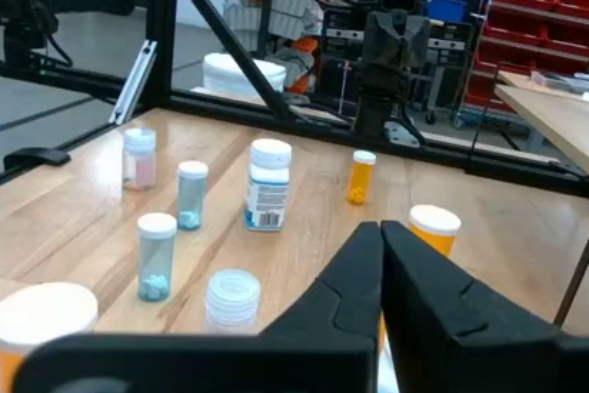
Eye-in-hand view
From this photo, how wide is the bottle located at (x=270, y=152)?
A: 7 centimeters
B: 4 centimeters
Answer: B
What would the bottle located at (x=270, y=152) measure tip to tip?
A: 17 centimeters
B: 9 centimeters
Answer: B
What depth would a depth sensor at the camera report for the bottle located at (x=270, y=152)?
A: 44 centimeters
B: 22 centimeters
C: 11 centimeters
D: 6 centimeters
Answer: A
